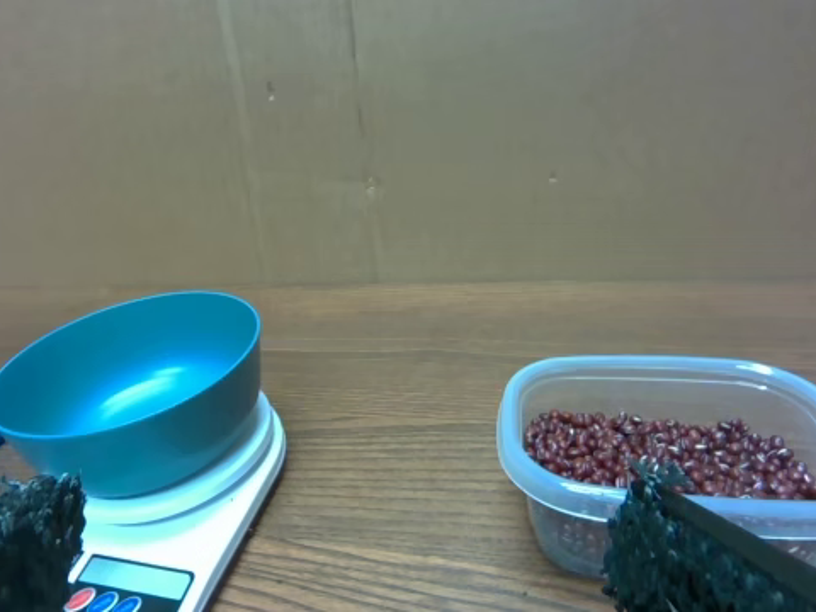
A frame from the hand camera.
[request] Robot, how far forward along the gripper's axis is the bowl at (118, 402) from your fingertips? Answer in centimeters.
[reply] Approximately 26 cm.
[request] Robot, how far forward along the gripper's axis is the scale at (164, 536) from your fingertips? Answer in centimeters.
[reply] Approximately 15 cm.
[request] Is the gripper more to the left than the bowl at (118, 402) is? Yes or no?
[reply] No
[request] How far above or below the gripper's pointing line does the scale sit in the in-hand camera? Answer in centimeters.
[reply] 18 cm down.
[request] To get my fingers lined up with the scale, which way and how far do I move sideways? Answer in centimeters.
[reply] From here, 11 cm to the left.
